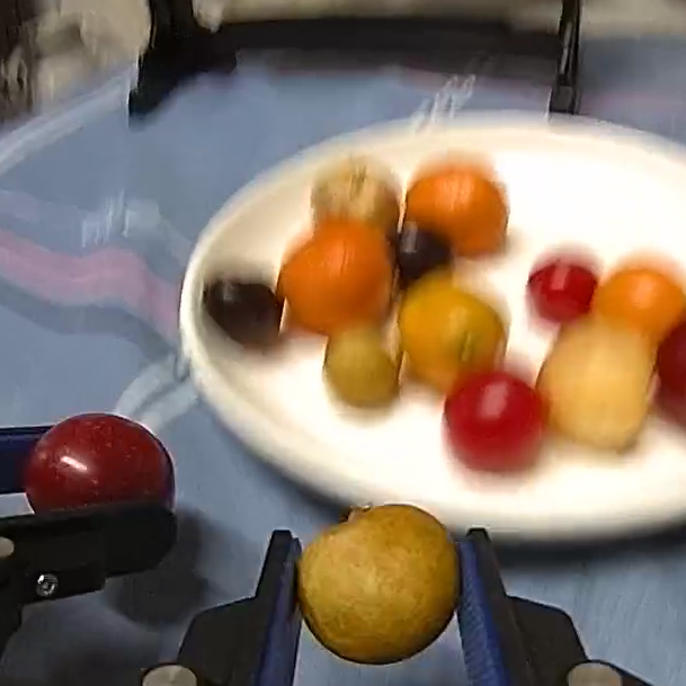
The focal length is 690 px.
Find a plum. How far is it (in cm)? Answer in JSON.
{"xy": [97, 460], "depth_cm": 15.3}
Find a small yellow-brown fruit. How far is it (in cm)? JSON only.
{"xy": [377, 581], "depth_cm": 10.6}
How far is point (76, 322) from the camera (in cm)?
29.2
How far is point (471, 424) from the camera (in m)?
0.196
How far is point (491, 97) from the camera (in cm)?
48.1
